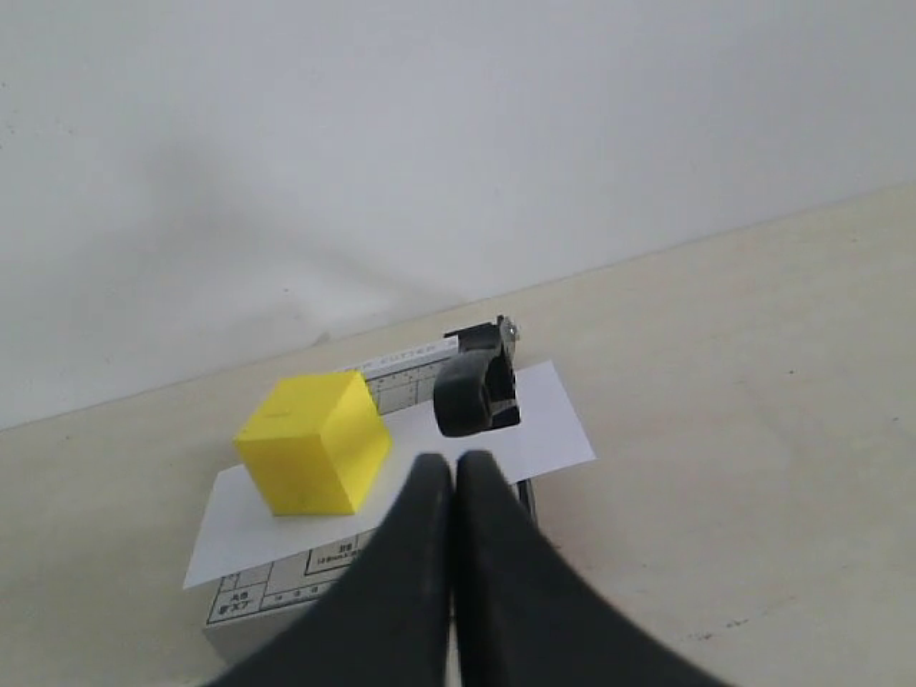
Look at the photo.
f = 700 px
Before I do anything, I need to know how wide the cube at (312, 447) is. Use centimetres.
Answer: 8.5 centimetres
